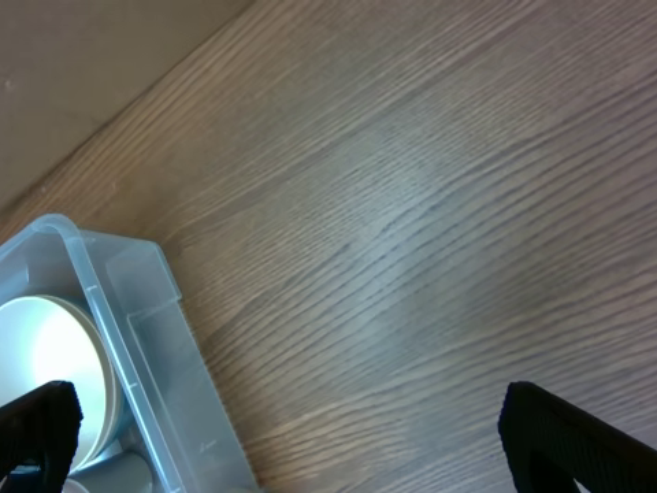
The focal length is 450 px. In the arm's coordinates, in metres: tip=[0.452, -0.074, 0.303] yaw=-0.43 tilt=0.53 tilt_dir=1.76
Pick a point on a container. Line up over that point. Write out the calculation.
Container: at (93, 254)
Where the gripper would land: (400, 283)
Gap right in the picture ≈ -0.230 m
Gap up in the picture ≈ 0.026 m
Picture right, in the arm's axes = (cos(yaw), sin(yaw)) = (cos(-0.43), sin(-0.43)) = (0.909, -0.417)
Picture up, in the arm's axes = (-sin(yaw), cos(yaw)) = (0.417, 0.909)
Move = gap right × picture right + gap up × picture up = -0.230 × (0.909, -0.417) + 0.026 × (0.417, 0.909) = (-0.198, 0.120) m
Goal = tip + move = (0.452, -0.074) + (-0.198, 0.120) = (0.254, 0.046) m
Length of the move = √((-0.198)² + 0.120²) = 0.232 m
Lined up already (within 0.02 m)? 0.232 ≥ 0.02, so no
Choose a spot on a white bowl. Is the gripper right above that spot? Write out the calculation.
White bowl: at (39, 347)
Where the gripper would land: (400, 283)
Gap right in the picture ≈ -0.345 m
Gap up in the picture ≈ -0.070 m
Picture right, in the arm's axes = (cos(yaw), sin(yaw)) = (cos(-0.43), sin(-0.43)) = (0.909, -0.417)
Picture up, in the arm's axes = (-sin(yaw), cos(yaw)) = (0.417, 0.909)
Move = gap right × picture right + gap up × picture up = -0.345 × (0.909, -0.417) + (-0.070) × (0.417, 0.909) = (-0.343, 0.080) m
Goal = tip + move = (0.452, -0.074) + (-0.343, 0.080) = (0.109, 0.006) m
Length of the move = √((-0.343)² + 0.080²) = 0.352 m
Lined up (within 0.02 m)? 0.352 ≥ 0.02, so no
